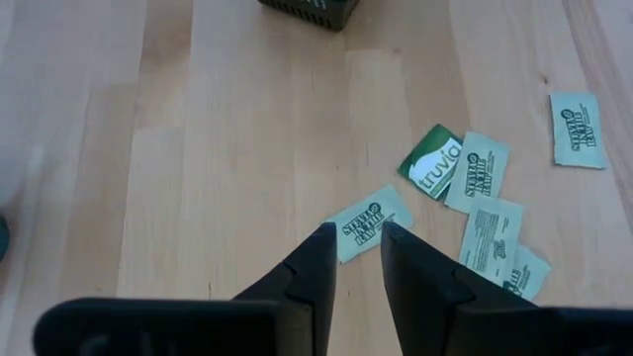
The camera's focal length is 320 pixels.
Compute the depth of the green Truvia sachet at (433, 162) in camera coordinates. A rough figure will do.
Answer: 24 cm
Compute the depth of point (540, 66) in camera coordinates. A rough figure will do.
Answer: 26 cm
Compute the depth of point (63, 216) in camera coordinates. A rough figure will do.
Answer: 26 cm
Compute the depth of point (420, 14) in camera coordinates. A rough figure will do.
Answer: 28 cm
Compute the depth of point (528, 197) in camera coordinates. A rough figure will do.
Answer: 23 cm
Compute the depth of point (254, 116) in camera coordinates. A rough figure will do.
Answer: 27 cm
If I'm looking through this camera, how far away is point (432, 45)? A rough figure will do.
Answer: 27 cm
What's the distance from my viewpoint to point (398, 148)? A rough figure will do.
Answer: 25 cm
